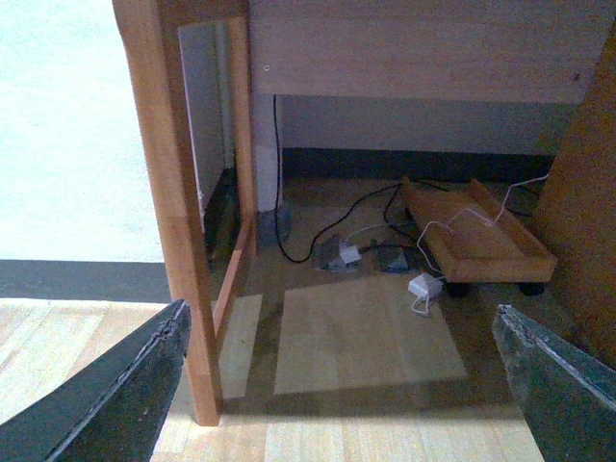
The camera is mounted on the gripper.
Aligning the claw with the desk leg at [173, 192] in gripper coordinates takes 15.0 centimeters to the left and 9.3 centimeters down.
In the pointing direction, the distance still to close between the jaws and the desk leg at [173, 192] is 29.8 centimeters.
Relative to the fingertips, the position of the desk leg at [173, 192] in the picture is higher.
